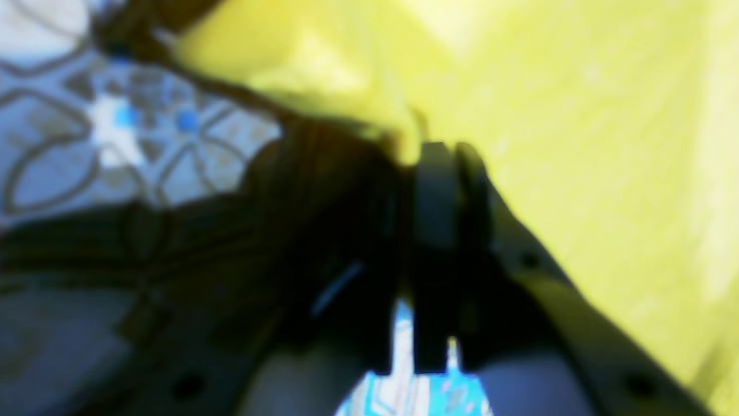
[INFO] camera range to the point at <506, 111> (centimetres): 13.6
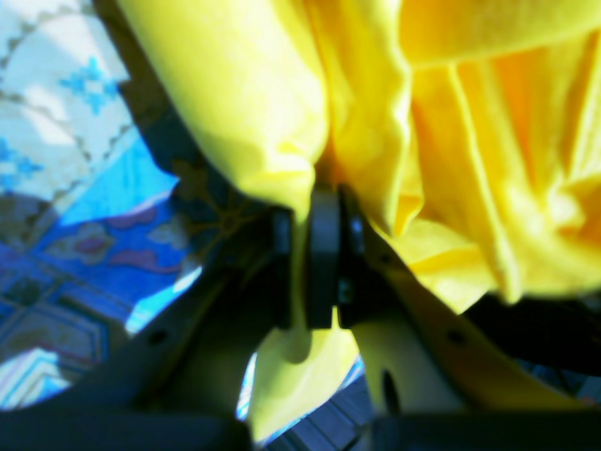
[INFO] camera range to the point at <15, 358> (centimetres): 9.9
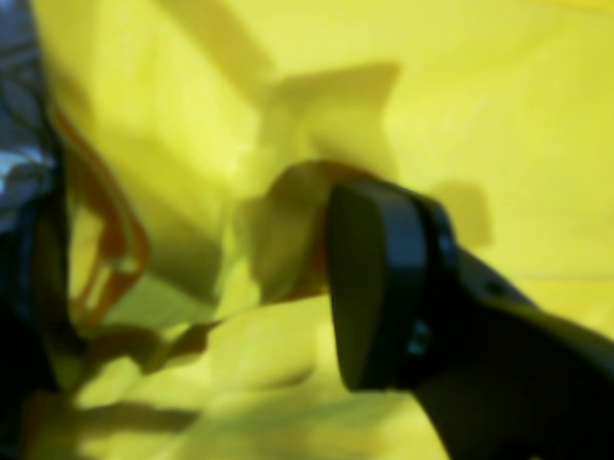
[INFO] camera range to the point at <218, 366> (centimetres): 11.8
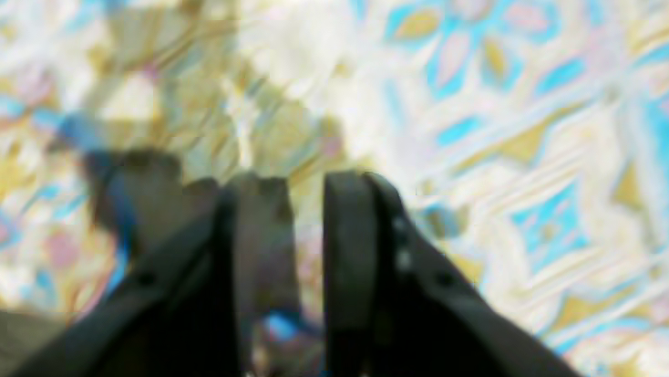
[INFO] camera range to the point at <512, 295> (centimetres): 19.0
